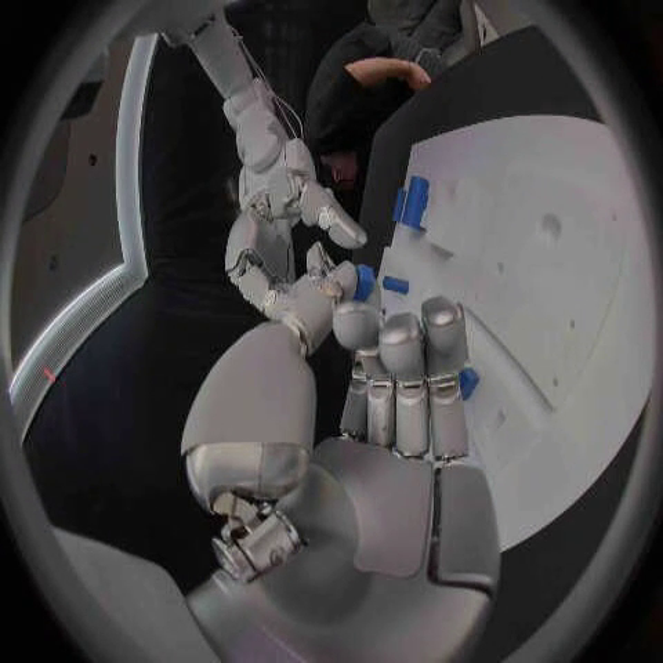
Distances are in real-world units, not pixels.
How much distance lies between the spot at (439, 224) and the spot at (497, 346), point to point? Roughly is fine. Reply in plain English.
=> About 13 centimeters, straight-line.
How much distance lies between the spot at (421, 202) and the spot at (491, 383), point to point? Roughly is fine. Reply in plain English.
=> About 20 centimeters, straight-line.
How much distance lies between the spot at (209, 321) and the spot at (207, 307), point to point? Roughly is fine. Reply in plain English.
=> About 16 centimeters, straight-line.
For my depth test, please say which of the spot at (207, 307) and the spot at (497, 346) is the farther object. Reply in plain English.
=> Looks like the spot at (207, 307).
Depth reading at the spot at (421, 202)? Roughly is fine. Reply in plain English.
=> The depth is 22 centimeters.
